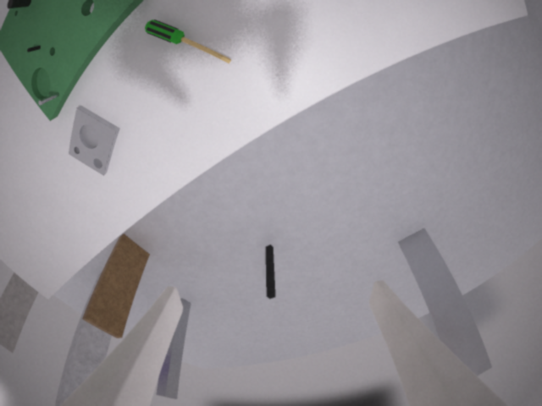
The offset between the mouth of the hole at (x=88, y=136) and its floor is 0.6 centimetres.
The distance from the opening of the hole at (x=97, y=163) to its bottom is 0.6 centimetres.
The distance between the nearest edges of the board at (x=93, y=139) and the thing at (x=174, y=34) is 12.8 centimetres.
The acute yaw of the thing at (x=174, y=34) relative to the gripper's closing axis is 34 degrees.
